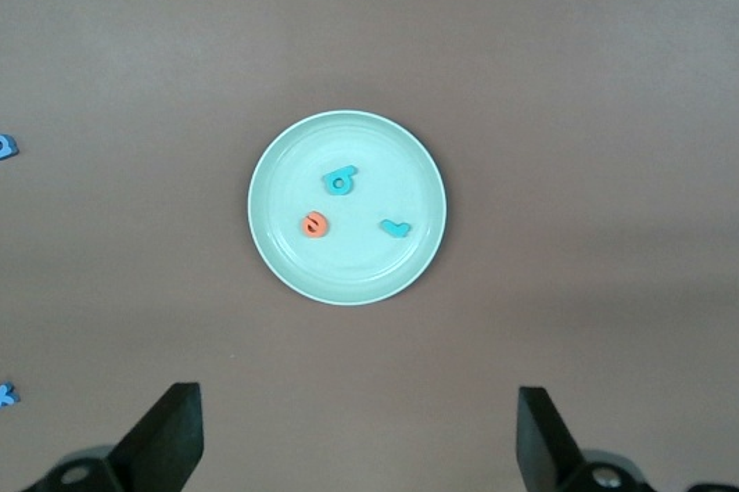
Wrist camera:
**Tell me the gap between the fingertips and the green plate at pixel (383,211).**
About 39.7 cm.

